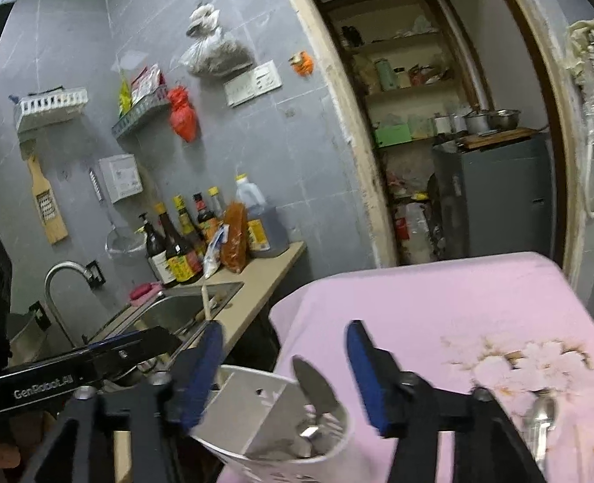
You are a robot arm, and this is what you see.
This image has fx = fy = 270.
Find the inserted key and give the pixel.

I don't see the inserted key anywhere in the frame.

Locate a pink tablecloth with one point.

(433, 304)

